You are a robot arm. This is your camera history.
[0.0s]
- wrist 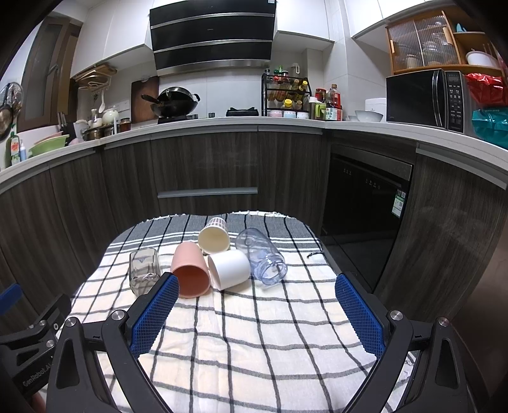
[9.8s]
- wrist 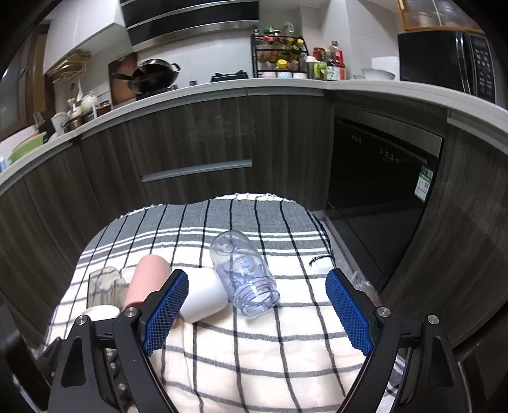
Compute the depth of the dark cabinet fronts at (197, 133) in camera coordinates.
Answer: 80.7 centimeters, roughly.
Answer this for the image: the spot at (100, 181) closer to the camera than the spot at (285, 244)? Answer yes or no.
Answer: no
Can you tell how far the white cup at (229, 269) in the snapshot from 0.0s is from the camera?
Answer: The white cup at (229, 269) in the snapshot from 0.0s sits about 32.5 centimeters away.
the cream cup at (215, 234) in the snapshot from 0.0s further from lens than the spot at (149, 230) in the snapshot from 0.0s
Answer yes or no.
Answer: no
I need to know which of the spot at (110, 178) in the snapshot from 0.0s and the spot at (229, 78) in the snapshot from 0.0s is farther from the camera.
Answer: That would be the spot at (229, 78) in the snapshot from 0.0s.
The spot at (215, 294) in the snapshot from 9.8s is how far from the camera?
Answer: Its depth is about 22.7 centimeters.
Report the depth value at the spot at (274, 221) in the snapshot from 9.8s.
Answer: About 42.1 centimeters from the camera.
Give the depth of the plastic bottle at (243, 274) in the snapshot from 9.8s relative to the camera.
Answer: Close to 24.0 centimeters.
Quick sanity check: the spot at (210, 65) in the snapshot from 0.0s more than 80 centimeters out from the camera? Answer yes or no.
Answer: yes
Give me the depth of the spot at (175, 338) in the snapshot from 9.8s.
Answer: Close to 21.5 centimeters.
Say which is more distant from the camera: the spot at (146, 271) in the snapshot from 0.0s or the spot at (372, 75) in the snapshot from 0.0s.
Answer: The spot at (372, 75) in the snapshot from 0.0s is the farther one.
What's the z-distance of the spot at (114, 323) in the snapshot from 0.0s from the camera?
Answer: Roughly 5.6 centimeters from the viewpoint.
